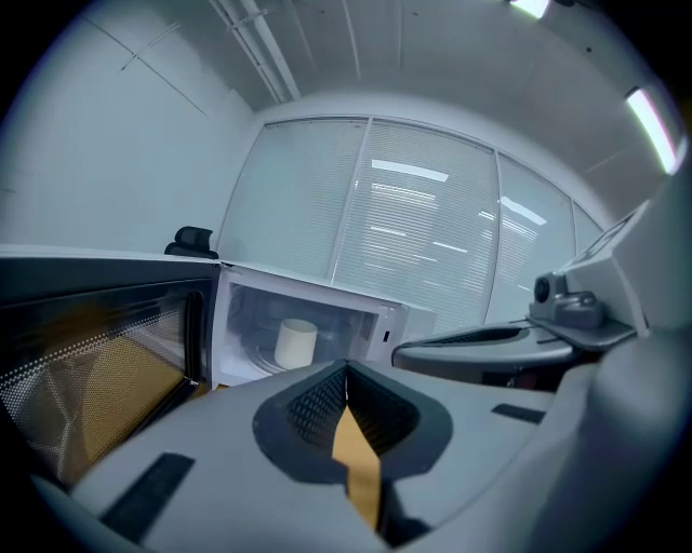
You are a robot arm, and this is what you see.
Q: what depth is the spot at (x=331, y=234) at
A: In this image, the depth of the spot at (x=331, y=234) is roughly 112.4 cm.
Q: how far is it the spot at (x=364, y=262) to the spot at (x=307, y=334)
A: The actual distance between the spot at (x=364, y=262) and the spot at (x=307, y=334) is close to 80.6 cm.
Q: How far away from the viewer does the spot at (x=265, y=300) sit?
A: The spot at (x=265, y=300) is at a depth of 51.6 cm.
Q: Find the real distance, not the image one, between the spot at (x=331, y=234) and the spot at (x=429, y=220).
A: The spot at (x=331, y=234) and the spot at (x=429, y=220) sit about 69.0 cm from each other.
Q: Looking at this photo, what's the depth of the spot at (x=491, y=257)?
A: Looking through the camera, the spot at (x=491, y=257) is about 92.0 cm away.
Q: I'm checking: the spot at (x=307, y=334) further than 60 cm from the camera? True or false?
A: False
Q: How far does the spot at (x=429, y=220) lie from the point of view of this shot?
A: The spot at (x=429, y=220) is at a depth of 101.0 cm.
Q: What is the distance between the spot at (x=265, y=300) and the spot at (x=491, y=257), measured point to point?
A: The spot at (x=491, y=257) lies at a distance from the spot at (x=265, y=300) of about 137.4 cm.
